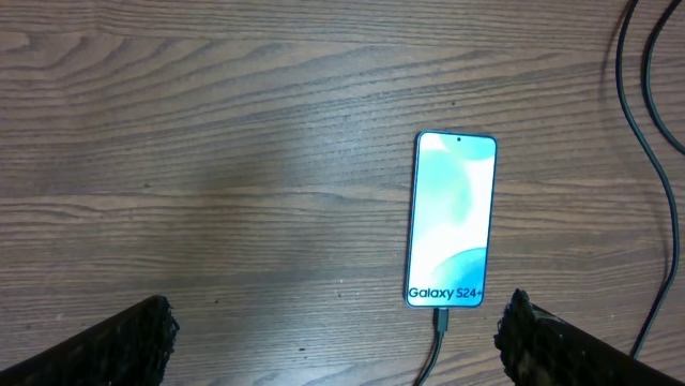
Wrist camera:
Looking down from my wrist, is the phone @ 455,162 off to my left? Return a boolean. false
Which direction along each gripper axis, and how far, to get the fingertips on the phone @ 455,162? 99 millimeters to the right, 39 millimeters down and 218 millimeters forward
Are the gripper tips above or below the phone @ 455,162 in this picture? below
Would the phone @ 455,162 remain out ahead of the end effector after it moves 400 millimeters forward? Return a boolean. false
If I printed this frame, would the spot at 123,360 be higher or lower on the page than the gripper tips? lower
